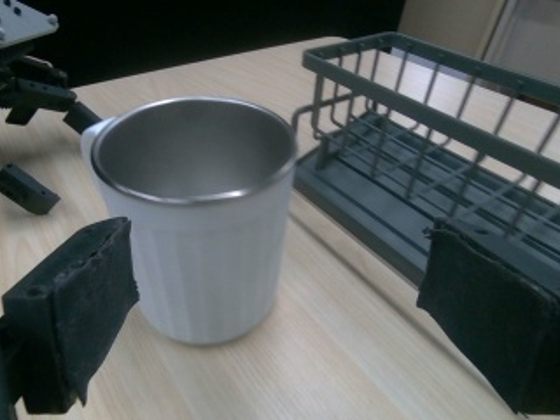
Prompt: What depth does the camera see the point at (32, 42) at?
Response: It's 244 mm away.

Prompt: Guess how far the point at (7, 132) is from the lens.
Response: That's 344 mm.

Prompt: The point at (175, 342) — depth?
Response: Looks like 198 mm.

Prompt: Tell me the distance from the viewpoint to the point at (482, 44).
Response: Its depth is about 1555 mm.

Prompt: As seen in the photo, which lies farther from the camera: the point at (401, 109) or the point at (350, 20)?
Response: I think the point at (350, 20).

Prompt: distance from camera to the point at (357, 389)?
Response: I'd estimate 189 mm.

